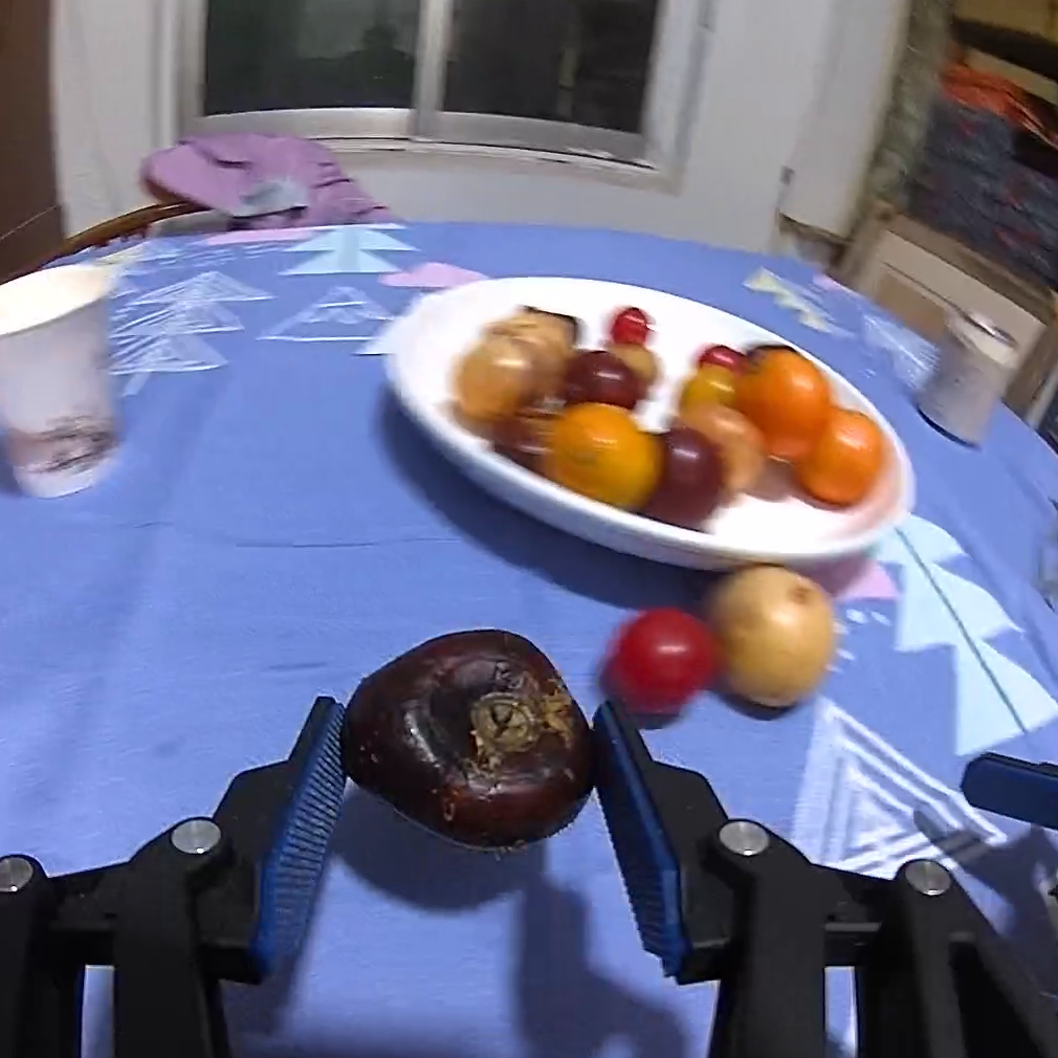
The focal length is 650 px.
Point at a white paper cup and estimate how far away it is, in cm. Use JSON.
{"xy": [43, 383], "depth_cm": 20.1}
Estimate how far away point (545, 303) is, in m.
0.363
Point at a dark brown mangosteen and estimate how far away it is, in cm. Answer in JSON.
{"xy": [471, 761], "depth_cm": 10.7}
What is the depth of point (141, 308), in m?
0.386
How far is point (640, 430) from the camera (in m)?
0.208
